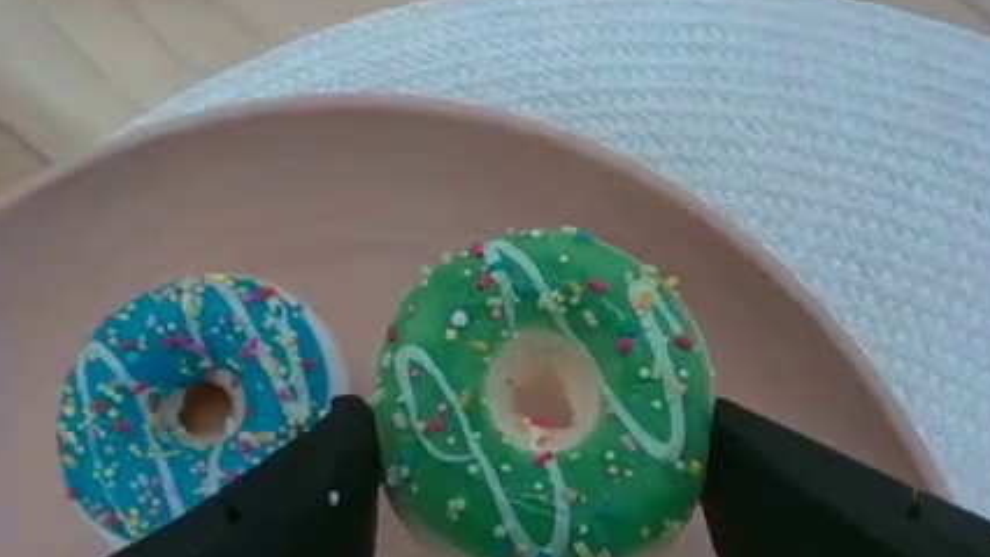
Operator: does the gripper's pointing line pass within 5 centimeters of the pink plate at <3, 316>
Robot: No
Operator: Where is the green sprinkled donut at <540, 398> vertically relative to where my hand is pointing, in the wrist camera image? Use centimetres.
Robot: Up 1.0 centimeters
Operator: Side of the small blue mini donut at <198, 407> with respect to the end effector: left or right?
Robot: Left
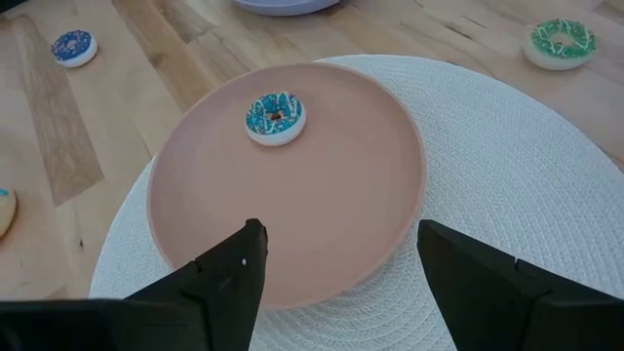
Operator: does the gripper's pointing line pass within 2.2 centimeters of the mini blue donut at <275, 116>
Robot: No
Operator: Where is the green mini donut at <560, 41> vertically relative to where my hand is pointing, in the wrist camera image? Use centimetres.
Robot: Up 7.1 centimeters
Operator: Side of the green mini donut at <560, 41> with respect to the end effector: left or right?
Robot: Right
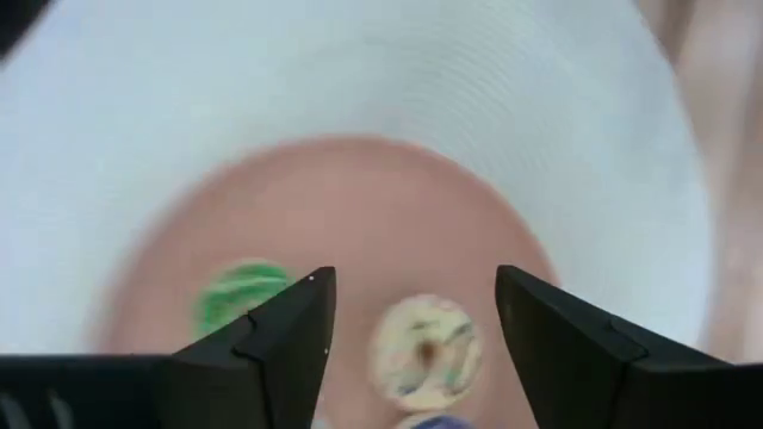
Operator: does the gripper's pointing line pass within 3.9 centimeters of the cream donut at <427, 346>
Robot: No
